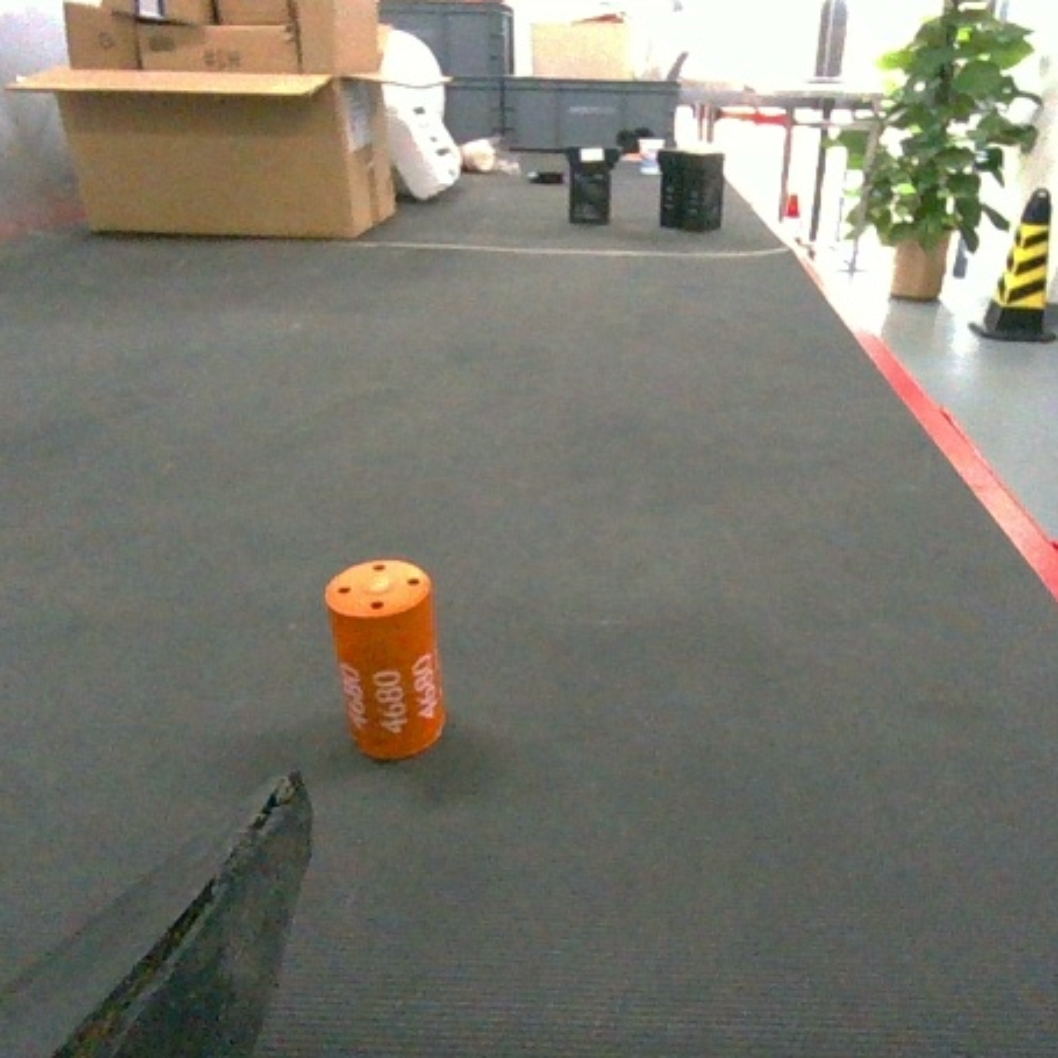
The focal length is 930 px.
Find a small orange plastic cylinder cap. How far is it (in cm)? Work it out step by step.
Pixel: (377, 601)
Edges: (375, 561), (397, 760)
Size in the image = √((397 - 375)² + (760 - 561)²) = 200 px
Real size ≈ 8.9 cm
Distance = focal length × real size / size in the image = 930 × 8.9 / 200 = 41.4 cm
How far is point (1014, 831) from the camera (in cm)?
38.4
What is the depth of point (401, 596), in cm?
39.0
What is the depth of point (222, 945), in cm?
8.1
